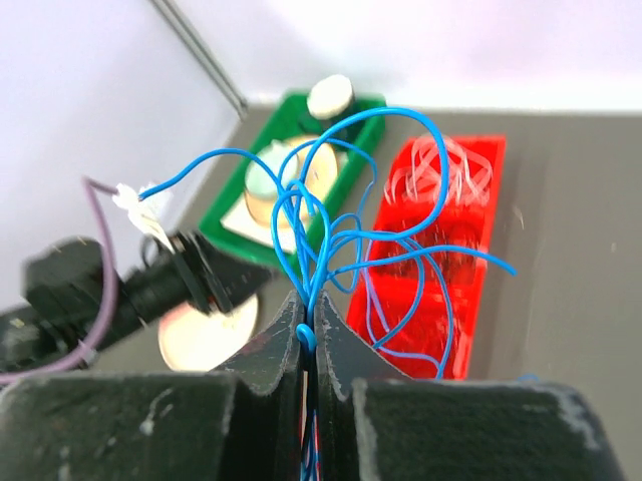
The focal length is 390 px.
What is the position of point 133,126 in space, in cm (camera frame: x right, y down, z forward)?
(-39.6, -24.8, 82.6)

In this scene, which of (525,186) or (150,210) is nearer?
(150,210)

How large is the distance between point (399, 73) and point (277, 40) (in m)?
0.261

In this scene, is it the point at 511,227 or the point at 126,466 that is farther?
the point at 511,227

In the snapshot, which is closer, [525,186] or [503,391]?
[503,391]

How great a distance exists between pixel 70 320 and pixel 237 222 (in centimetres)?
43.2

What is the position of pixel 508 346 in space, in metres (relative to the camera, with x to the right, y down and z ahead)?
(0.235, 0.129, 0.490)

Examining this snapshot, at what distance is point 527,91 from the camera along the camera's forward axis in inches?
25.69

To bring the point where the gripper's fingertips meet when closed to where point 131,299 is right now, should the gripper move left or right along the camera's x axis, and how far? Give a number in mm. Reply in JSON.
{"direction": "left", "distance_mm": 184}

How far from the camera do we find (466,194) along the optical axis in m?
0.553

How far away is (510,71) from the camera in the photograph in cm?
63.6

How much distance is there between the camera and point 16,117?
2.160 feet

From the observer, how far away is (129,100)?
2.650 feet

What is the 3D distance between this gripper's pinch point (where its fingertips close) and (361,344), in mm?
58

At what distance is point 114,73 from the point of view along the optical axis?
0.773 m

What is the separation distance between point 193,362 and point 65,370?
0.329 meters

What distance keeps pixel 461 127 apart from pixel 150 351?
69.7 centimetres

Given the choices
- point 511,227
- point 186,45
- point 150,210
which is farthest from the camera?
point 186,45

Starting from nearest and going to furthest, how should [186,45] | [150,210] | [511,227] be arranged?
1. [150,210]
2. [511,227]
3. [186,45]

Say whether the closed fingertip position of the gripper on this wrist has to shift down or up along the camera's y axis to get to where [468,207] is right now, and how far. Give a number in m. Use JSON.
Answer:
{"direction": "up", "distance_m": 0.068}

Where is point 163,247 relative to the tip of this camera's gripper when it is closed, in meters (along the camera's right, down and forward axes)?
(-0.165, -0.017, 0.269)

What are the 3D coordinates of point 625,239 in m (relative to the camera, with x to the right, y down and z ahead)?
(0.387, -0.005, 0.493)

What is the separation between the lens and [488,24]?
0.585 metres

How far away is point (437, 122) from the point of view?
712mm

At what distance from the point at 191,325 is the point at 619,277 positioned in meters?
0.657

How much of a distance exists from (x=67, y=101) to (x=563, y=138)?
851mm

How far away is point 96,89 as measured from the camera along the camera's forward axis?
0.752 metres
